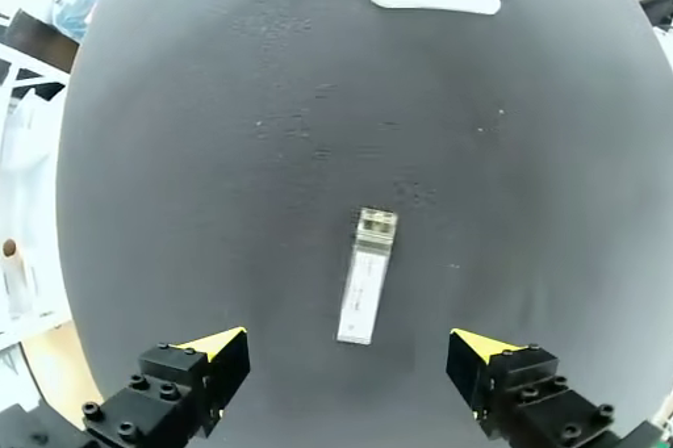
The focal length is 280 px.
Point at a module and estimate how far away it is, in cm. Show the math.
Location: (366, 276)
Edges: (348, 273), (384, 280)
Apparent span = sqrt((384 - 348)^2 + (280 - 273)^2) = 37 px
Physical span: about 1.5 cm
Depth = focal length * physical span / apparent span = 280 * 1.5 / 37 = 11.4 cm
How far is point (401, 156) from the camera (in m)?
0.12
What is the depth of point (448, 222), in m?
0.12
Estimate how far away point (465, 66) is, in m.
0.11
